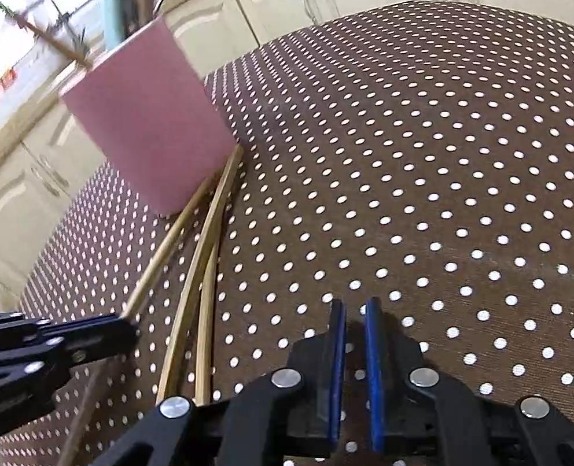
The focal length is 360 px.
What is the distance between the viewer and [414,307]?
120mm

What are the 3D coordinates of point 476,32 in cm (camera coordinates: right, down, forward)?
(14.0, -15.8, 21.6)

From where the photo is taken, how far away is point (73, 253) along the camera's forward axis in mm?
268

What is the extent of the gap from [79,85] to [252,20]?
1116 mm

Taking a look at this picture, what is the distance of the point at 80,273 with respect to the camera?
0.243 meters

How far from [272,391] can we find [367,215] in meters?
0.099

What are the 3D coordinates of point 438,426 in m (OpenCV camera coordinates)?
(0.028, 0.039, 0.059)

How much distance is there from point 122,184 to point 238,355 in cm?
22.4

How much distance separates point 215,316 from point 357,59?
21.5cm

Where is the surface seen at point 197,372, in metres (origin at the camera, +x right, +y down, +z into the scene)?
(-0.039, 0.058, 0.138)

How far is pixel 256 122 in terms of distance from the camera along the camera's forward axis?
0.251m

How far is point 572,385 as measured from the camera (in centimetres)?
7.6

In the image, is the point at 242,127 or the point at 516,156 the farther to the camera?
the point at 242,127

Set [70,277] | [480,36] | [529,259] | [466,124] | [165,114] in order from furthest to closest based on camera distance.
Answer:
[70,277] > [480,36] > [165,114] > [466,124] > [529,259]

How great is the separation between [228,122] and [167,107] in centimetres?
9.2

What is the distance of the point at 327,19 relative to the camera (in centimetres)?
81.5

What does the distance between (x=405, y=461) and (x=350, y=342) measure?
0.048m

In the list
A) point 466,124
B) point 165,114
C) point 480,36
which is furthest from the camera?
point 480,36

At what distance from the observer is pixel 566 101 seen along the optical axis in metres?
0.139

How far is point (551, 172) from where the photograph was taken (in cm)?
12.2

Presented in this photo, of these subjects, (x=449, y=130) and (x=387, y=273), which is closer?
(x=387, y=273)

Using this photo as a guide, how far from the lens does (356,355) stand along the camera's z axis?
0.391 ft

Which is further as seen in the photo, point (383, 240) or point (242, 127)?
point (242, 127)
